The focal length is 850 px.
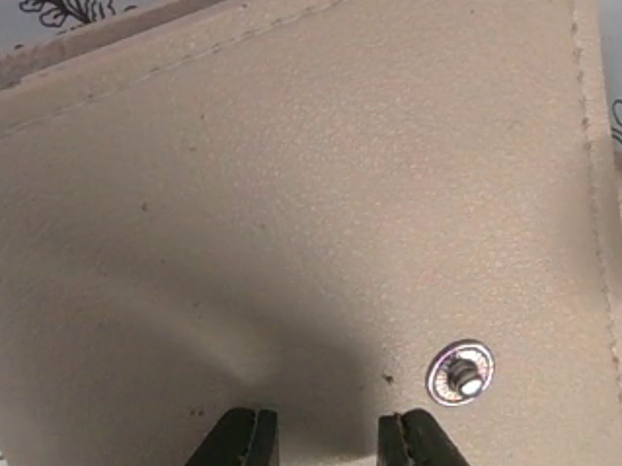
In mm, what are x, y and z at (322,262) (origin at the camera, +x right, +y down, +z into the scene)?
(1, 3, 89)

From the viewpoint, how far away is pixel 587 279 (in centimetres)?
10.5

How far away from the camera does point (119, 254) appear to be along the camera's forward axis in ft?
0.264

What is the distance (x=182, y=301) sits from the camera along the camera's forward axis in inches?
3.36

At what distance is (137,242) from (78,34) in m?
0.022

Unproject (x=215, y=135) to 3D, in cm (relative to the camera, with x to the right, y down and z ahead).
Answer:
(-0.9, -0.9, 7.9)

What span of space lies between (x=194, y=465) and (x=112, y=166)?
2.8 centimetres

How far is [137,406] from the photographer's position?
0.292 ft

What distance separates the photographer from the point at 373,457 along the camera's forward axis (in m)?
0.105

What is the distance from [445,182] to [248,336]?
2.7 centimetres

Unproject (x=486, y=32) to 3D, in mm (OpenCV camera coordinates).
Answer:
(18, -21, 85)

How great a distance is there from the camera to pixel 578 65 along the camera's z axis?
0.300ft

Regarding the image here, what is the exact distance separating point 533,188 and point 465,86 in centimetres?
1.6

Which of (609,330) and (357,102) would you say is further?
(609,330)

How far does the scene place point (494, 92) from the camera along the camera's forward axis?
89mm

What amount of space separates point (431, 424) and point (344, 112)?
33 millimetres

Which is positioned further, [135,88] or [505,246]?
[505,246]

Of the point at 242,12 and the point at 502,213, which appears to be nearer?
the point at 242,12

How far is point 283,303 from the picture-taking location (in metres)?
0.090

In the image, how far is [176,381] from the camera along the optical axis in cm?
8.9
